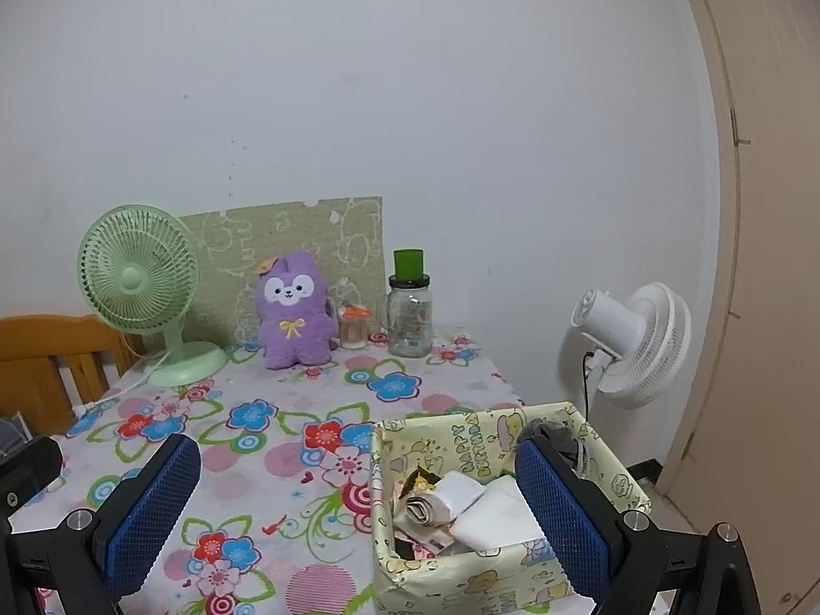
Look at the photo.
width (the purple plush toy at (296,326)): 125 mm
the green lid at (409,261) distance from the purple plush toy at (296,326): 223 mm
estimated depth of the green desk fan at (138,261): 509 mm
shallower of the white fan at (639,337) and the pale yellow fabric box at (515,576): the pale yellow fabric box
